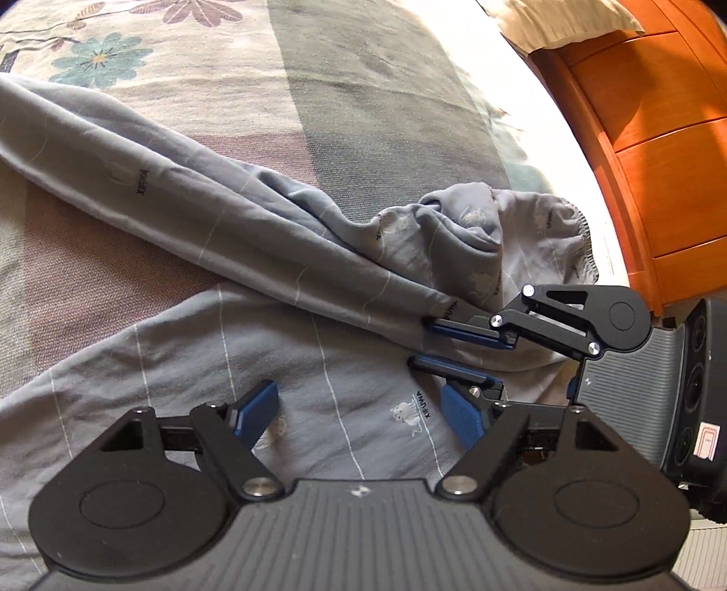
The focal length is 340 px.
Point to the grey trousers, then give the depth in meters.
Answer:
(282, 364), 0.155 meters

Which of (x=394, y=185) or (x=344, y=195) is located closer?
(x=344, y=195)

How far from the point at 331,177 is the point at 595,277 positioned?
0.338m

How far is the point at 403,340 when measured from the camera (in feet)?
0.645

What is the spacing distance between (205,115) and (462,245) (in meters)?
0.172

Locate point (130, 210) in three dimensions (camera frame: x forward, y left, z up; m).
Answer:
(0.124, 0.104, 0.044)

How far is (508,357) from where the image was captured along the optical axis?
0.246 metres

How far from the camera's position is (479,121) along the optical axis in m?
0.326

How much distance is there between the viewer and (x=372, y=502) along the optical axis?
5.5 centimetres

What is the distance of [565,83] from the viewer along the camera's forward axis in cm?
57.7

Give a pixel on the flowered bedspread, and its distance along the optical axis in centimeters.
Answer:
(205,96), 16.1 centimeters

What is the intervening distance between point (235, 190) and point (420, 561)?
0.521 ft

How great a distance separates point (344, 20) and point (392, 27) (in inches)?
2.95

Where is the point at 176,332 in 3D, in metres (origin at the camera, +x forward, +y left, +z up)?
(0.130, 0.078, -0.011)

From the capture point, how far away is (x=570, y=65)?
55.6 centimetres

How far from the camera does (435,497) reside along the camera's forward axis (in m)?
0.055

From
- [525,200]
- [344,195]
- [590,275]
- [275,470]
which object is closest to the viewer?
[275,470]

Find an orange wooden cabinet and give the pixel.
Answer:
[654,137]

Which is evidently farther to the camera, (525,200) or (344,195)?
(525,200)

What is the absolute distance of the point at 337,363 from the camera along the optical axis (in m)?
0.172
